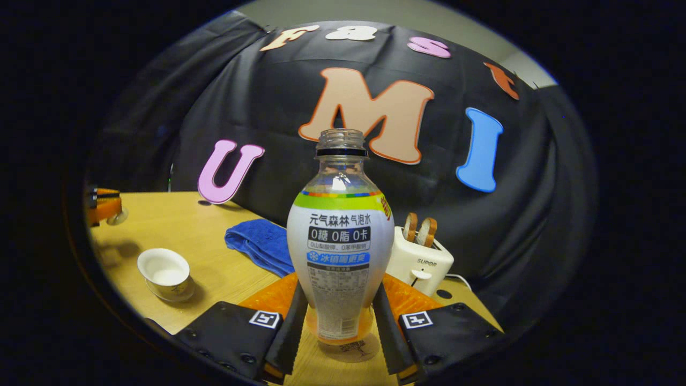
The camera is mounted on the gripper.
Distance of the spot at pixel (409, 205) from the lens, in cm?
48.8 cm
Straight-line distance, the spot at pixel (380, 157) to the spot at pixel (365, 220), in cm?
45.4 cm
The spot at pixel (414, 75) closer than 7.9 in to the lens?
no
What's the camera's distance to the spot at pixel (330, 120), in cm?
50.5 cm
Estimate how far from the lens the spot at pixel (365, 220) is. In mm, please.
73 mm
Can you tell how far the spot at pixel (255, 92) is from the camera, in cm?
53.6 cm
